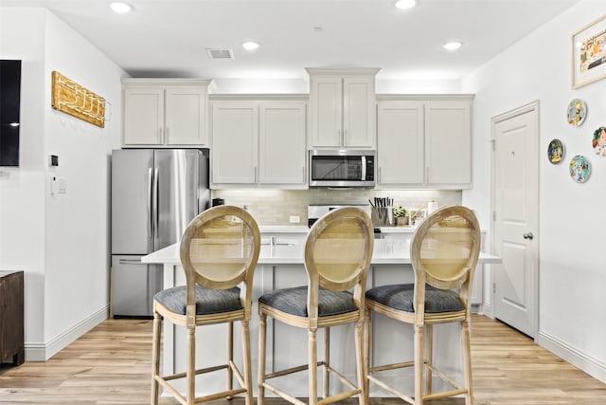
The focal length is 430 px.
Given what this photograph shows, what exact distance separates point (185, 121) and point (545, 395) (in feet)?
13.4

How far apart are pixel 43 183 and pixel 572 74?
3963 millimetres

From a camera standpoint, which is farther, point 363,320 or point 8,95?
point 8,95

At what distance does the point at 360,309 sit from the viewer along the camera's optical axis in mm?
2066

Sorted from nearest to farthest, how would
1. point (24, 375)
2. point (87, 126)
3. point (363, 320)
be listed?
point (363, 320)
point (24, 375)
point (87, 126)

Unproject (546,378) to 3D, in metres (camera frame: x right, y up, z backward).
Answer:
(1.61, -1.16, -2.83)

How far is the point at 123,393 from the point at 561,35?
3.98 metres

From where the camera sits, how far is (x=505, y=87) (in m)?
4.15

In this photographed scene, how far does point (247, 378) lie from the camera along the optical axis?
2.06m

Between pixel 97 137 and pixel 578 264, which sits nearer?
pixel 578 264

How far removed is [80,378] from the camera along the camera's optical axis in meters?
2.80

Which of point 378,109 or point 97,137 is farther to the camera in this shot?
point 378,109

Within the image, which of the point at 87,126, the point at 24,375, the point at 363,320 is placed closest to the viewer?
the point at 363,320

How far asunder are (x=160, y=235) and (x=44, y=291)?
1268 mm

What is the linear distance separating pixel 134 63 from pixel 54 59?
1.30 meters

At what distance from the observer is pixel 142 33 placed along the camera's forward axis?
3.72 metres

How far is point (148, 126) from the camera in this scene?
4.74 metres

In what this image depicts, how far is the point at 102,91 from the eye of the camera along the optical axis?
4234 millimetres

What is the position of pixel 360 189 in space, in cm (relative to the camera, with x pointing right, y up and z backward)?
(68, 16, -510)

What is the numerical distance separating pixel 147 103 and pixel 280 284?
3.17m

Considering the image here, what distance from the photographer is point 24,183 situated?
3.15 metres

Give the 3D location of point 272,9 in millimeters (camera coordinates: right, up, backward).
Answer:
(-234, 1464, -3262)

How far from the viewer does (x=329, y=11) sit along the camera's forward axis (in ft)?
10.8
